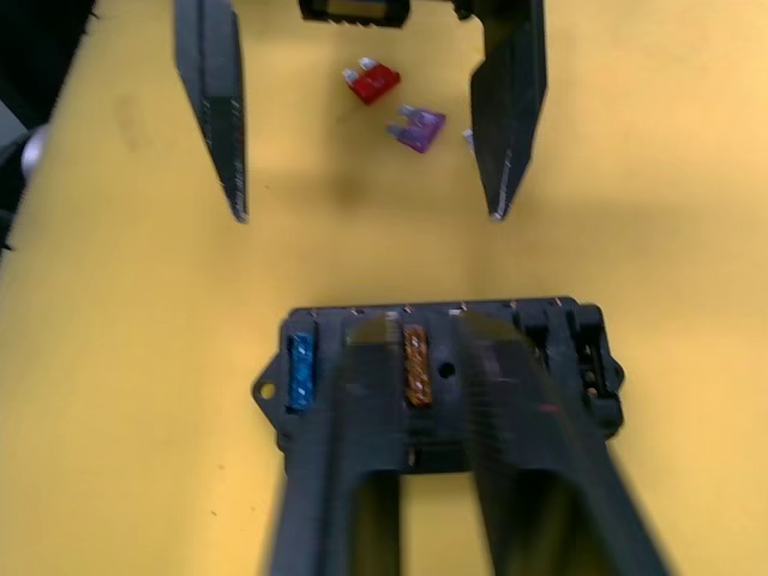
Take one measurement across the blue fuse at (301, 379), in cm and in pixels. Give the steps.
Real span ≈ 2.0 cm
Edges: (301, 411), (303, 333)
Apparent span = √((303 − 301)² + (411 − 333)²) = 78 px
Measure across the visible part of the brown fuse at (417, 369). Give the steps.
Real span ≈ 2.1 cm
Edges: (416, 325), (419, 406)
Apparent span = √((419 − 416)² + (406 − 325)²) = 81 px
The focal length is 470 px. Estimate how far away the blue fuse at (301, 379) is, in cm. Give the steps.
Distance = focal length × real span / apparent span = 470 × 2.0 / 78 = 12.1 cm
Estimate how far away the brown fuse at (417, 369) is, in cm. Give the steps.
Distance = focal length × real span / apparent span = 470 × 2.1 / 81 = 12.2 cm
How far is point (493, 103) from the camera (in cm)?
13.9
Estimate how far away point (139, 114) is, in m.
0.187
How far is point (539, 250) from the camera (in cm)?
16.6
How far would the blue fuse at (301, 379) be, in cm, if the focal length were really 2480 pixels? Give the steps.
Distance = focal length × real span / apparent span = 2480 × 2.0 / 78 = 63.6 cm
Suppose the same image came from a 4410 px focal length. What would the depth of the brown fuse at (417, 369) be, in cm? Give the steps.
Distance = focal length × real span / apparent span = 4410 × 2.1 / 81 = 114.3 cm
